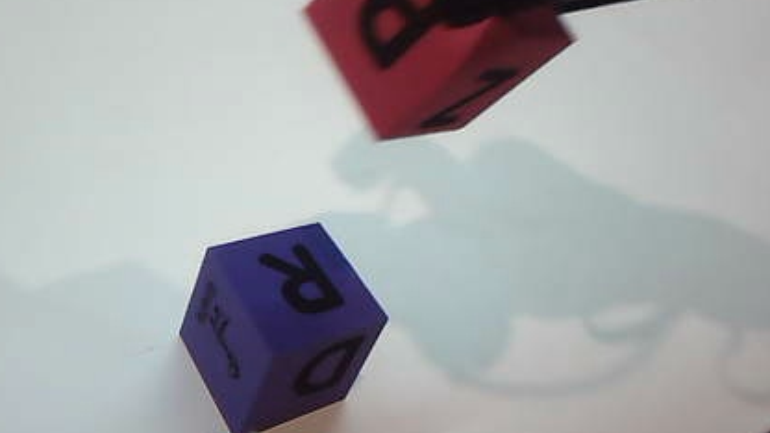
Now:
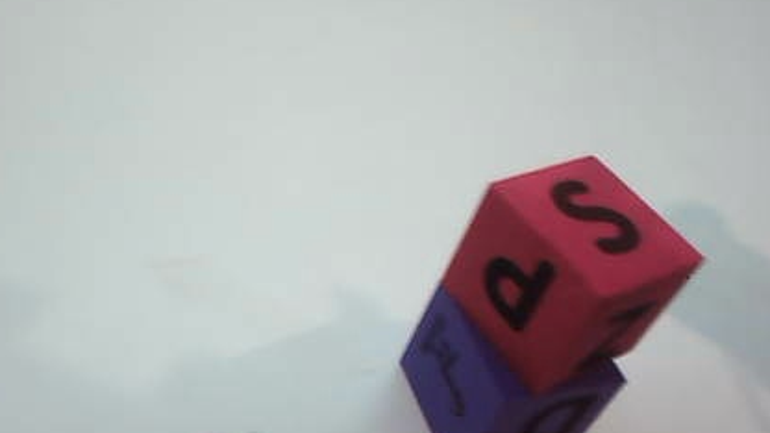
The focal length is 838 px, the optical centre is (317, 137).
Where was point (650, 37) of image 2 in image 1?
out of view
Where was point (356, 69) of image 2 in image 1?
[130, 44]
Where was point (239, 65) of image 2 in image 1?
[1, 49]
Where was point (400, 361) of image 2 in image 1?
[179, 333]
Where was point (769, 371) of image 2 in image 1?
[529, 292]
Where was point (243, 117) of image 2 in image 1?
[7, 103]
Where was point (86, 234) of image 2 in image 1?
out of view
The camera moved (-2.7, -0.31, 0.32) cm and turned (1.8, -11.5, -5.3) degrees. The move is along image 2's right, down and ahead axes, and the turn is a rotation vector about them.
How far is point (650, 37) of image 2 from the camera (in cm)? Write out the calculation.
Same point in image 1: out of view, so can't triangulate
Estimated depth ≈ 61.9 cm
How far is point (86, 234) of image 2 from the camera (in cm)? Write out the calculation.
Same point in image 1: out of view, so can't triangulate
Estimated depth ≈ 35.2 cm
